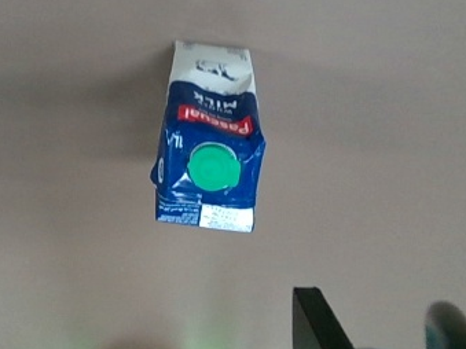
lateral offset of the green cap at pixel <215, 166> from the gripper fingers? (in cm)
Should be 4.2 cm to the right.
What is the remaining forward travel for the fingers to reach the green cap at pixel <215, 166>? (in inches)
Approx. 7.6 in.
